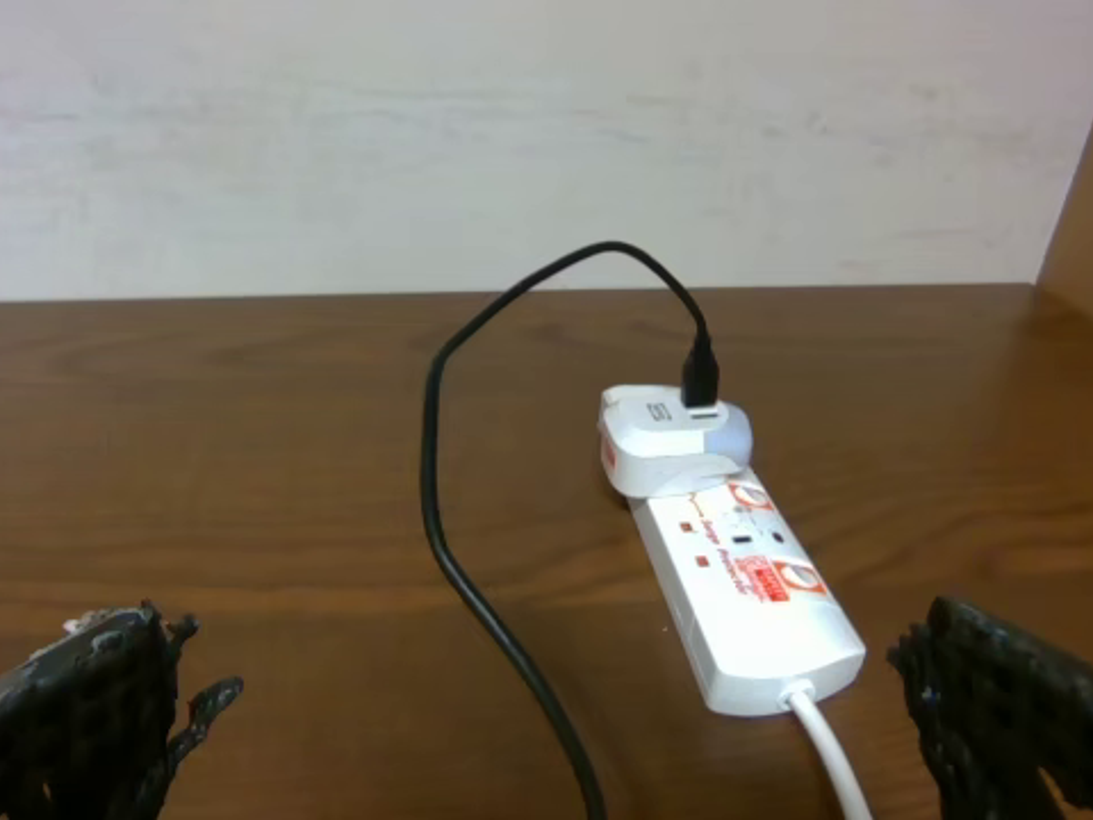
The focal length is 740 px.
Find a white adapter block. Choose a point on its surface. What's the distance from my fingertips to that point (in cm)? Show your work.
Where the fingertips would meet: pixel (527, 678), depth ≈ 9.5 cm
White adapter block: pixel (770, 638), depth ≈ 27.0 cm
Ahead = object depth − fingertip depth = 27.0 − 9.5 = 17.5 cm
Right of the fingertips ≈ 8.9 cm
Down from the fingertips ≈ 5.0 cm
Straight-line distance = √(ahead² + right² + down²) = √(17.5² + 8.9² + 5.0²) = 20.3 cm
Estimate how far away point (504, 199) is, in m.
0.580
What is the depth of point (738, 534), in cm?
31.5
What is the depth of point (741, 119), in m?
0.568
